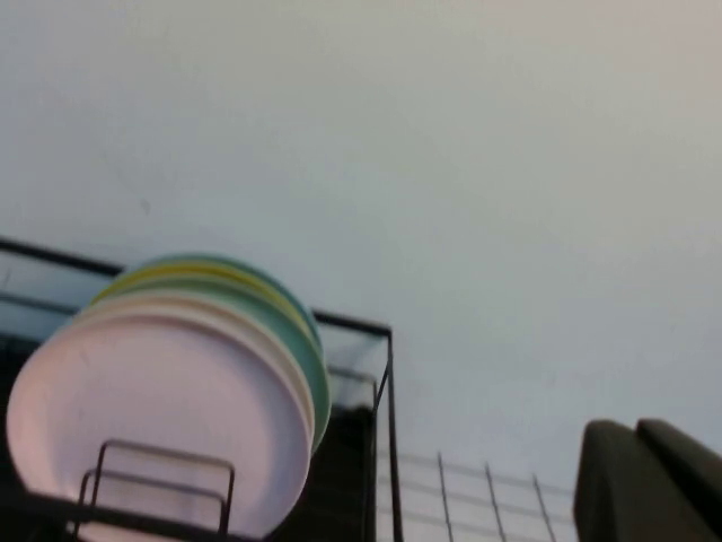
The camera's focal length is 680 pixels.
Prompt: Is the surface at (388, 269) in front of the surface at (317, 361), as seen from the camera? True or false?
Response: false

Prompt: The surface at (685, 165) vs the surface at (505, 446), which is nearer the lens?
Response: The nearer one is the surface at (685, 165).

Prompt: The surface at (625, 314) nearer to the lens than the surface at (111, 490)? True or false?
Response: false

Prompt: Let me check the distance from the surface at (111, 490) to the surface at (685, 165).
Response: roughly 439 mm

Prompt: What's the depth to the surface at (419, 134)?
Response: About 476 mm.

